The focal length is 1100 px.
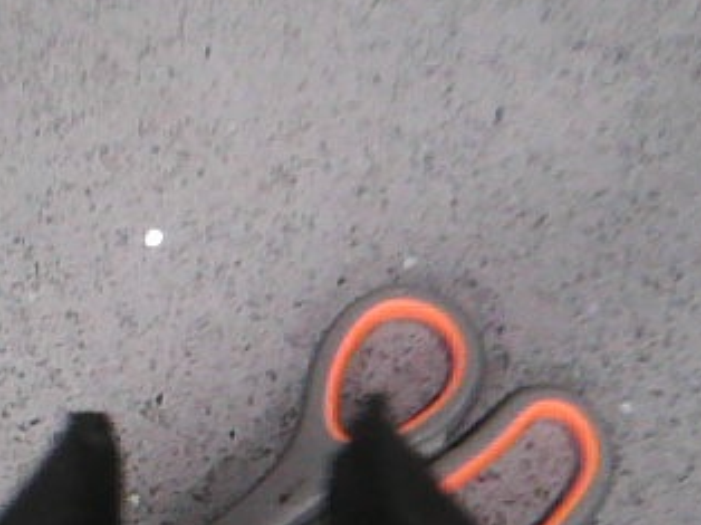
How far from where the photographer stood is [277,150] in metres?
0.320

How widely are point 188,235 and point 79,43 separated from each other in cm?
7.6

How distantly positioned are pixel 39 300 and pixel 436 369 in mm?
110

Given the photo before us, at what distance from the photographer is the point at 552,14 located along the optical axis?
0.339 metres

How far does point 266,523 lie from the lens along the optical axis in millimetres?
269

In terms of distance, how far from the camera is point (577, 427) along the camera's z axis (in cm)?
28.3

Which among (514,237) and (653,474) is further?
(514,237)

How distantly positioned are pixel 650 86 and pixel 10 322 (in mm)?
196

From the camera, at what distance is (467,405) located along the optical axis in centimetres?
28.5

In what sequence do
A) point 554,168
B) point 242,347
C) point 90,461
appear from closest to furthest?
point 90,461 → point 242,347 → point 554,168

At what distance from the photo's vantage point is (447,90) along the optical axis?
32.9 cm

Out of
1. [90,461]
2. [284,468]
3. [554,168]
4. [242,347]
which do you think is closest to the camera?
[90,461]

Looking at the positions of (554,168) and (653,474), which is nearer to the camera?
(653,474)

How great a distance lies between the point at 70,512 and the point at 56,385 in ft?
0.687

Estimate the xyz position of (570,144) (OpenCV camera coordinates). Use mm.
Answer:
(62, -34, 322)

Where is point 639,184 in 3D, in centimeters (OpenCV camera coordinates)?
(8.0, -2.2, 31.8)

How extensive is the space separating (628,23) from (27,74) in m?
0.183

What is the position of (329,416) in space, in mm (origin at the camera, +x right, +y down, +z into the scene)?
(-6, 38, 281)

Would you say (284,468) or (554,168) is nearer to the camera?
(284,468)

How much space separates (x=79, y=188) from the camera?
314 millimetres

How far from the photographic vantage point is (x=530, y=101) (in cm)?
32.8

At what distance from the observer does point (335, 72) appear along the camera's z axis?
0.331 metres

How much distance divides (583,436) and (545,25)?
0.415 feet
